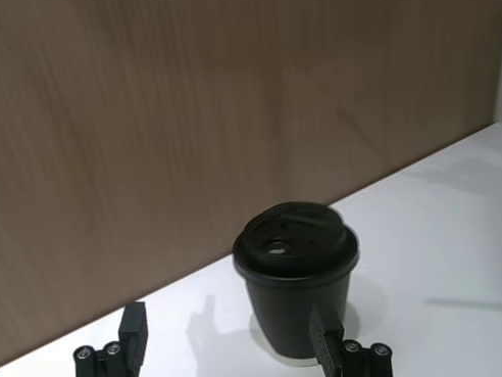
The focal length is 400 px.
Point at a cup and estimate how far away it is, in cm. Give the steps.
Position in the image: (295, 252)
Edges: (250, 299), (358, 255)
Span in pixels = √((358 - 250)² + (299 - 255)²) = 117 px
True span ≈ 8.3 cm
Distance = focal length · true span / span in pixels = 400 · 8.3 / 117 = 28.4 cm
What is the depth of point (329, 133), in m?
0.503
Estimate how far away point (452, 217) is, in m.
0.476
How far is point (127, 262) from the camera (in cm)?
41.0
